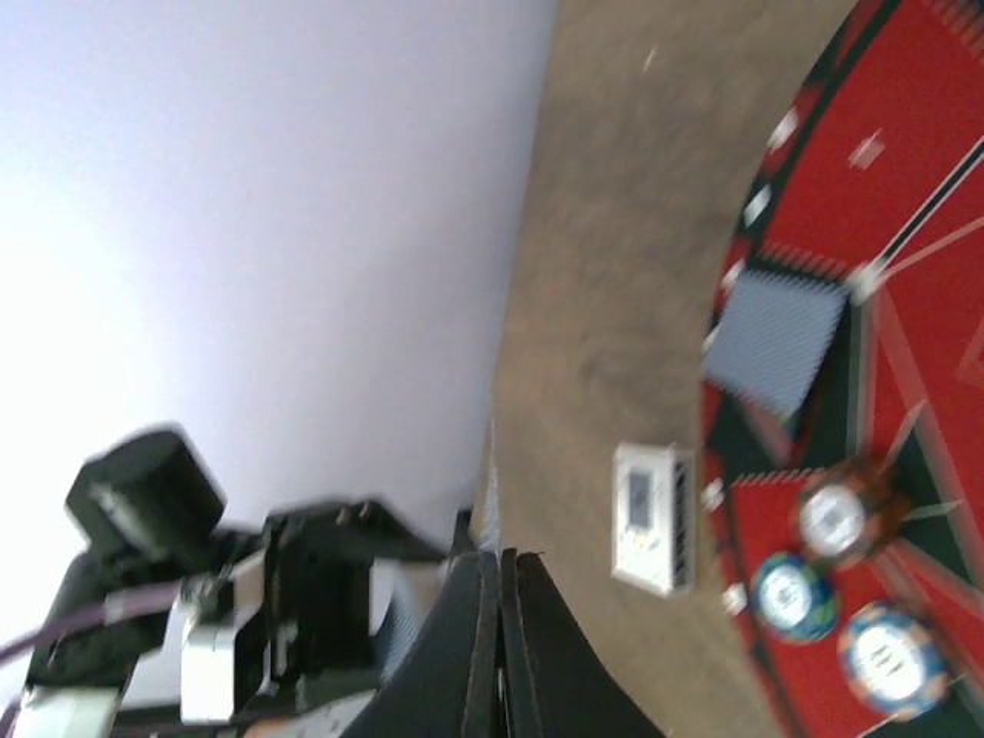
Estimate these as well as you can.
### quick q: the blue-edged chip located at (794, 600) or the small white box located at (654, 531), which is smaller in real life?
The blue-edged chip.

### Does the small white box located at (654, 531) need to be pushed right or left to be horizontally centred in the photo?
Left.

